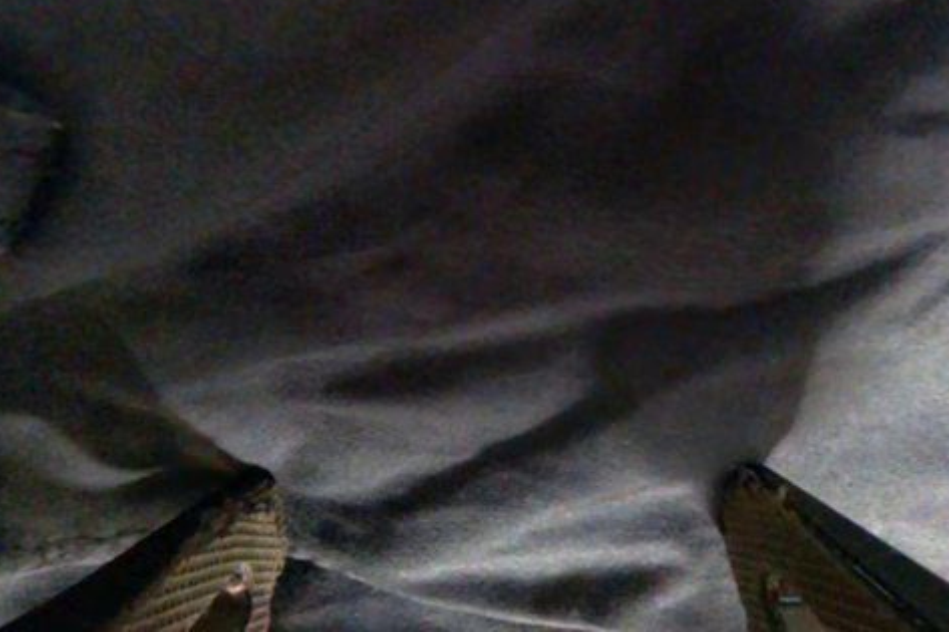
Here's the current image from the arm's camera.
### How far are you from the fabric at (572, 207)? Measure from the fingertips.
Close to 1.8 inches.

